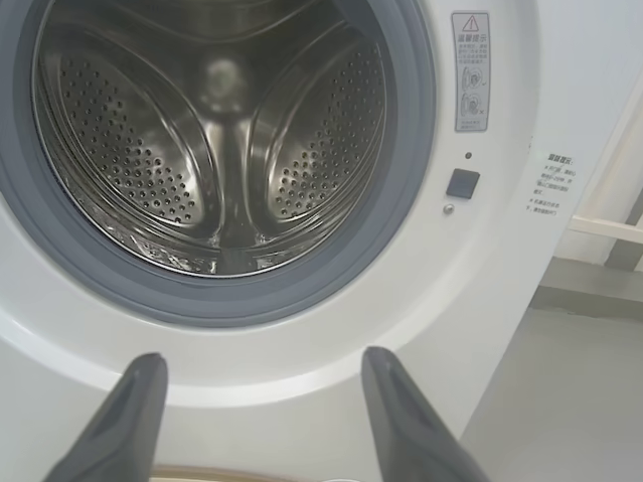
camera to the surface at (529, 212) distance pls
roughly 42.5cm
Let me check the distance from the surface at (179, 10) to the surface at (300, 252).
roughly 37.8cm
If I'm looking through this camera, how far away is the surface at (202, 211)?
roughly 74.6cm
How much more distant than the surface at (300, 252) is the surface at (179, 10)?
roughly 17.5cm
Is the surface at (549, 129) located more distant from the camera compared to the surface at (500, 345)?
nope
